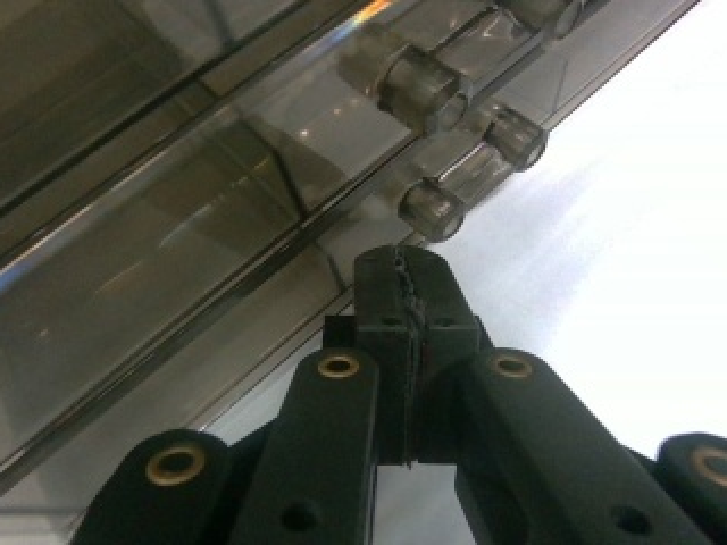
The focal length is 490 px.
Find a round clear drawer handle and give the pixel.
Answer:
(432, 207)

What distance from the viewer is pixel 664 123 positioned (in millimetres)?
127

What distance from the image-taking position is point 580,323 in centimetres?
10.8

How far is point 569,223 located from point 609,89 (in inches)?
1.71

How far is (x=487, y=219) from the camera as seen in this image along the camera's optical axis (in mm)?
122

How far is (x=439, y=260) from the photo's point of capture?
0.093m

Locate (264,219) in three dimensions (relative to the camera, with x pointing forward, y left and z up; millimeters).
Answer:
(79, 16, 9)

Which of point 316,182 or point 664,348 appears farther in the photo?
point 664,348

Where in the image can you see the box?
(96, 228)

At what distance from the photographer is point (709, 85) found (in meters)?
0.129

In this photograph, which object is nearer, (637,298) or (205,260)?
(205,260)

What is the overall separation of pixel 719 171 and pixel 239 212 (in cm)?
11.3

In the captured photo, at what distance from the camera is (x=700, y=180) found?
0.388ft

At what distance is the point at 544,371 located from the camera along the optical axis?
69 millimetres

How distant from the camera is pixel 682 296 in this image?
108mm

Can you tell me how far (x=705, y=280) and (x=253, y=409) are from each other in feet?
0.328

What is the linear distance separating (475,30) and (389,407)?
0.060 m

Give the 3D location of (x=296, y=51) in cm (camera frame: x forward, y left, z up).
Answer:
(6.1, 0.8, 2.8)
